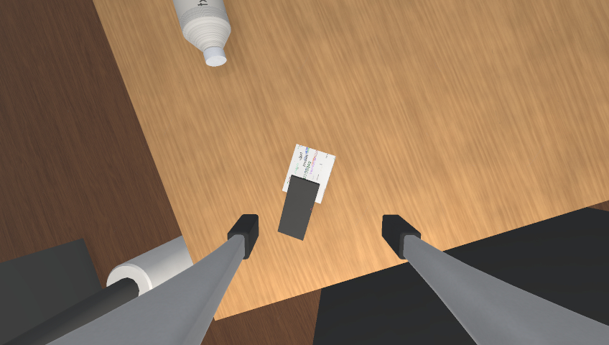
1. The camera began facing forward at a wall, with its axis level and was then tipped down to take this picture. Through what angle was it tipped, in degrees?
81°
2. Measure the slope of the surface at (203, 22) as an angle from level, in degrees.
40°
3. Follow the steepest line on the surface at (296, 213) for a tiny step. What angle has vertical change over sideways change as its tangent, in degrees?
18°
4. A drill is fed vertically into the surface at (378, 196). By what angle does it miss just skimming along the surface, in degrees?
90°
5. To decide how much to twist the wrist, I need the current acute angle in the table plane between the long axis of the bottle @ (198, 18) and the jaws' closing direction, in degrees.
73°
